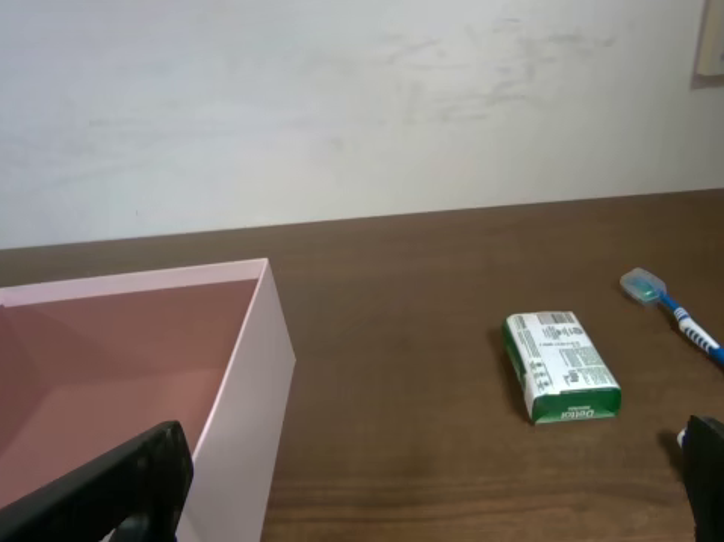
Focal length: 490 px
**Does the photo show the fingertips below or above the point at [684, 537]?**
The fingertips appear above the point at [684, 537] in the photo.

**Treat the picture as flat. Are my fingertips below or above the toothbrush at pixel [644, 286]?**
In the picture, the fingertips are below the toothbrush at pixel [644, 286].

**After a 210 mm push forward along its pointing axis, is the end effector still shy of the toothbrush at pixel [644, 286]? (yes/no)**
Yes.

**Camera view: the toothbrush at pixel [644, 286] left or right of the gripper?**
Right, no doubt.

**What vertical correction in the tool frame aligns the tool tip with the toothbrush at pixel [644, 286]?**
You'd move 117 mm down.

